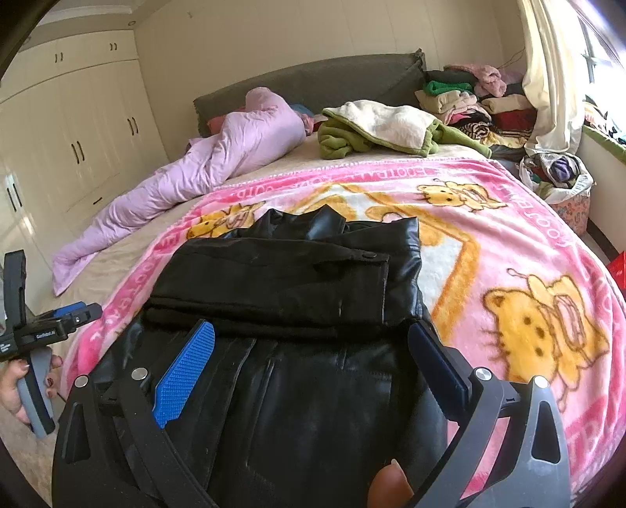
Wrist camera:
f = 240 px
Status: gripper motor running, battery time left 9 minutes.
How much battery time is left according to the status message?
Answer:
9 minutes
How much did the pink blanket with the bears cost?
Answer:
Can't tell from the photo.
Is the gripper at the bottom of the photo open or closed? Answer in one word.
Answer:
Open
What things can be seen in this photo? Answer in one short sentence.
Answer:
A bed with a grey headboard, a black garment, a pink bear blanket, a lilac quilt, a green and white blanket, piles of folded clothes, a full laundry basket, white wardrobes, a curtain and grippers.
I need the actual distance from the surface at (x=246, y=304) to the surface at (x=384, y=182), not the on-screen one. A rough figure will do.
Answer:
approx. 0.48 m
The pink blanket at (x=509, y=219) is how far from the black leather jacket at (x=282, y=281)? A rough figure will do.
Answer:
approx. 0.45 m
